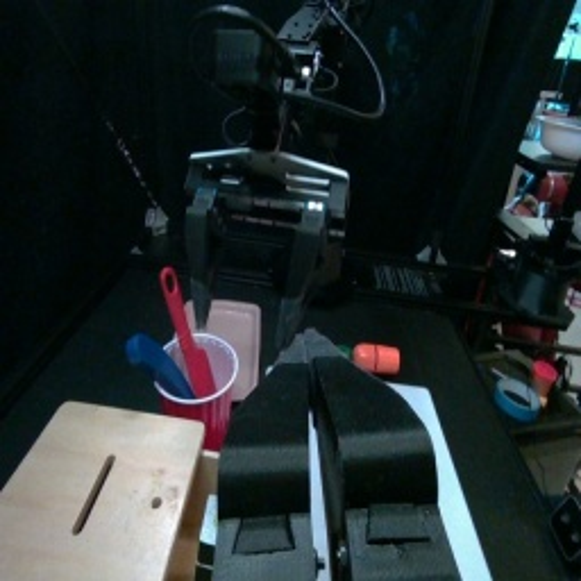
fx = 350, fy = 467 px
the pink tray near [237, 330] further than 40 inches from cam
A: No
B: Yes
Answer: A
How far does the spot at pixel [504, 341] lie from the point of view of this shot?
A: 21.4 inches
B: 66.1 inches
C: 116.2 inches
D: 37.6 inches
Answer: D
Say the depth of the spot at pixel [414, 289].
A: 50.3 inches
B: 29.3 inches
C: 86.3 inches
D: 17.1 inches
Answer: B
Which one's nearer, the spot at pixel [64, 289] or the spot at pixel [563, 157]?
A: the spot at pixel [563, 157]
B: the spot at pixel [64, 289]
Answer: B
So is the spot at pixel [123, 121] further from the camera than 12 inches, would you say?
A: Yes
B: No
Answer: A
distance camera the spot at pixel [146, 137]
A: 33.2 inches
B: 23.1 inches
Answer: A
